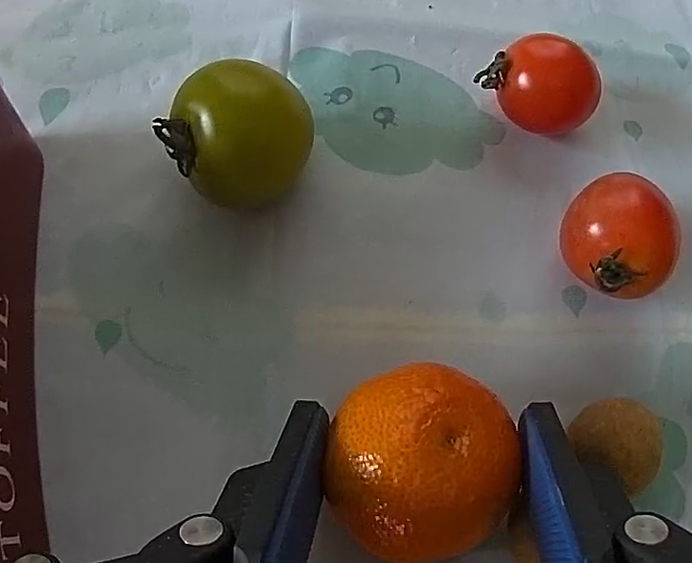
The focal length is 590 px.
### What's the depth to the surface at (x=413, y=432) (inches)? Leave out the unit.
4.0

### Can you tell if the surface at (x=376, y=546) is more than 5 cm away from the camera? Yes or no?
Yes.

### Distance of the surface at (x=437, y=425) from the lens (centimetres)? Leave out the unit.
10.3

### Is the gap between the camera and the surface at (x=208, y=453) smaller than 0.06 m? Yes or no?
No.

